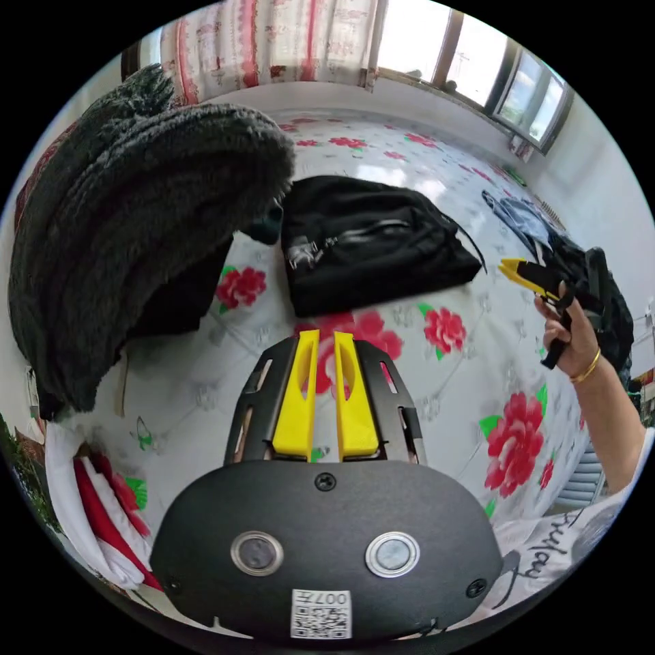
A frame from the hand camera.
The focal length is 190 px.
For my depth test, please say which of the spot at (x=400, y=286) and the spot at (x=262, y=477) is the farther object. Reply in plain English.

Between the spot at (x=400, y=286) and the spot at (x=262, y=477), the one lying at greater depth is the spot at (x=400, y=286).

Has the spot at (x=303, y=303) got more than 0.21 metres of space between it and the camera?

no

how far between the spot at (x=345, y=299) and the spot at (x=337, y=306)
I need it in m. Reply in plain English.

Between the spot at (x=345, y=299) and the spot at (x=337, y=306), the distance is 0.010 metres.

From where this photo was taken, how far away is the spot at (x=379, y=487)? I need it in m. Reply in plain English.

The camera is separated from the spot at (x=379, y=487) by 0.044 metres.

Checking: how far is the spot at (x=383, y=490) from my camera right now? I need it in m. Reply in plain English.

The camera sees the spot at (x=383, y=490) at a depth of 0.043 metres.

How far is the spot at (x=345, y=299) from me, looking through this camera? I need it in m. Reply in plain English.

The spot at (x=345, y=299) sits 0.177 metres from the camera.

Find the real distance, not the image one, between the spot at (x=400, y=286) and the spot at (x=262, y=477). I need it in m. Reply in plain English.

The spot at (x=262, y=477) lies at a distance from the spot at (x=400, y=286) of about 0.187 metres.

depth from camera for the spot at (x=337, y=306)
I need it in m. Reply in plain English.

The camera is separated from the spot at (x=337, y=306) by 0.178 metres.

